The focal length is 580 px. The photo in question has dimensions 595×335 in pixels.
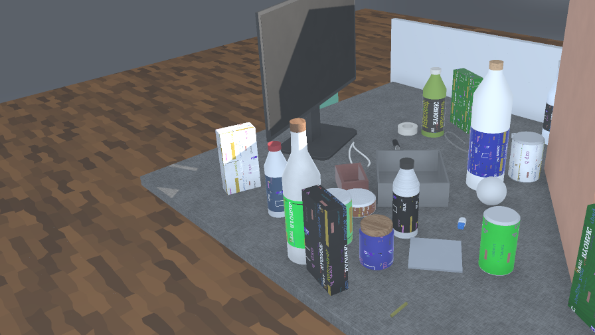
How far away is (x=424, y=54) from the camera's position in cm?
200.0

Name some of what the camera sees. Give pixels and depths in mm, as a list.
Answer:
- ball [491, 191]: 1302 mm
- bottle [433, 105]: 1647 mm
- box [325, 238]: 1039 mm
- jar [376, 242]: 1111 mm

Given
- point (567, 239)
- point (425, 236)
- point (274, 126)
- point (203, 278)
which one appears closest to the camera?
point (567, 239)

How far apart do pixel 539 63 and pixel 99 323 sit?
192.0 centimetres

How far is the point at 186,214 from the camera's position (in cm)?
141.5

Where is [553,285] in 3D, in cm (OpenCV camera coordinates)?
(47.8, 22.0, 107.8)

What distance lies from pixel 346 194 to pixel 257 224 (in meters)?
0.241

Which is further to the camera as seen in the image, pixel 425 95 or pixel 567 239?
pixel 425 95

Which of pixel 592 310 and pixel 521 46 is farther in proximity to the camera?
pixel 521 46

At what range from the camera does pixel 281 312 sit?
2.367m

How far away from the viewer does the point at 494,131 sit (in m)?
1.322

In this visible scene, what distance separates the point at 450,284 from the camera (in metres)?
1.099

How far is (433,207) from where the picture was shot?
1347mm

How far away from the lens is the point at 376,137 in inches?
67.44

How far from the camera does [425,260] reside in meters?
1.161

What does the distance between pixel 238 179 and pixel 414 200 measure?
1.530 ft

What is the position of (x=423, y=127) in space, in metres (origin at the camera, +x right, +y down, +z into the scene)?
(0.371, -0.116, 1.700)

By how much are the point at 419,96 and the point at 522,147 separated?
662mm
